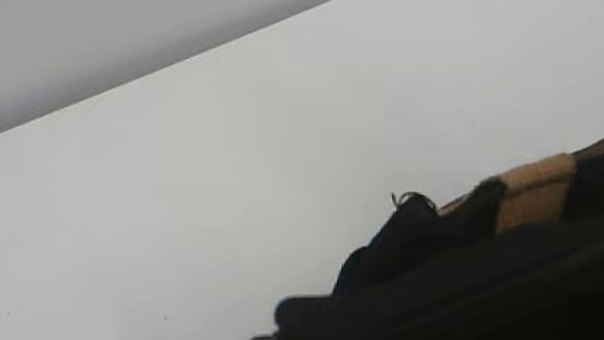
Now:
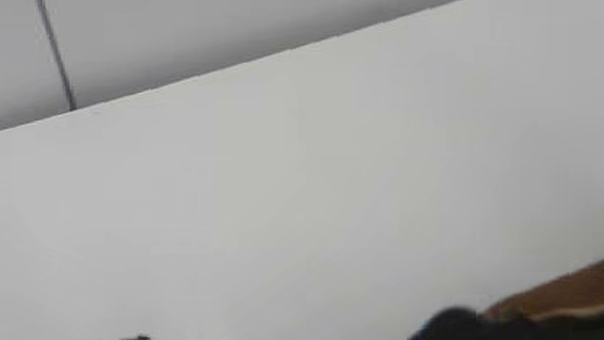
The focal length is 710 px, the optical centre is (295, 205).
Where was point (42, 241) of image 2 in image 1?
out of view
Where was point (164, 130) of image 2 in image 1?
[13, 176]
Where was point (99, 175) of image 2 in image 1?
out of view
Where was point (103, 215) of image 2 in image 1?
out of view
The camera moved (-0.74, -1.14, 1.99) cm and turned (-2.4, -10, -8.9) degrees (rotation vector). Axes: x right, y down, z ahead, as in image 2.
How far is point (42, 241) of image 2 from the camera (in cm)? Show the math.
Same point in image 1: out of view, so can't triangulate
Depth ≈ 39.7 cm
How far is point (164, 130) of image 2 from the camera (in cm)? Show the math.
Same point in image 1: (13, 176)
Lens distortion: small
With the camera's turn undone = (13, 176) rotated by (2.4, 10, 8.9) degrees = (157, 116)
Shift in y = 116 − 130 = -14 px
Pixels from centre = 116 − 205 = -89 px
Depth = (focal length × move down − pixels from centre × move ahead) ÷ shift = (710 × (-1.14) − (-89) × 1.99) ÷ (-14) = (-809.4 − (-177.11)) ÷ (-14) = -632.29 ÷ (-14) = 45.2 cm
